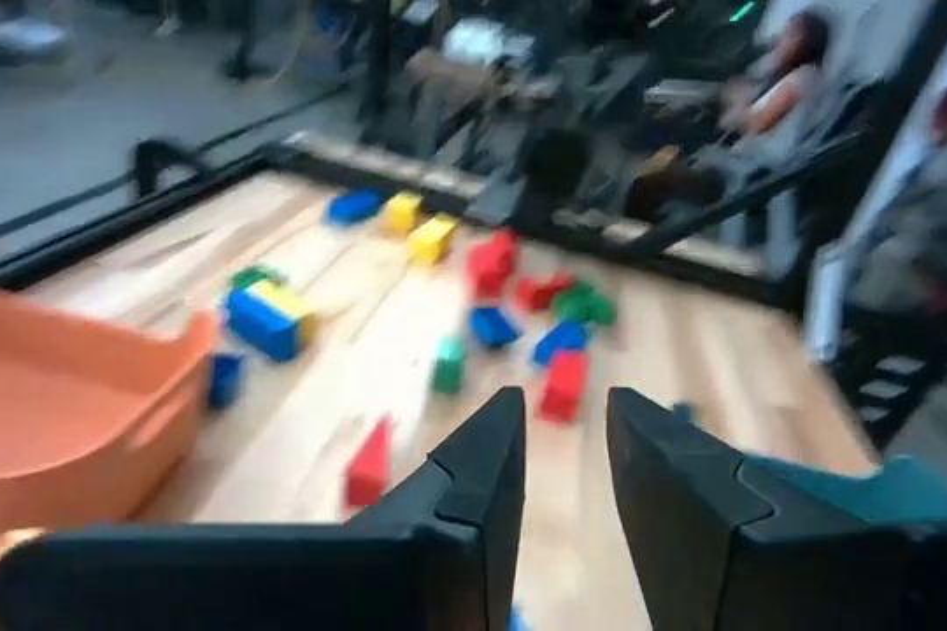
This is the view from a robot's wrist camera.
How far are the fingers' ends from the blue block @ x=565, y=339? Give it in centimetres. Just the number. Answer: 41.6
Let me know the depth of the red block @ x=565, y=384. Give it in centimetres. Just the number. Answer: 45.3
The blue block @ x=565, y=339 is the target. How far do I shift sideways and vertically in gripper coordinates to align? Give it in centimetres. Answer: right by 3.9 and down by 13.9
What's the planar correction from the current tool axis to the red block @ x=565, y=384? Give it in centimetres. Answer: right by 3.3 and down by 14.7
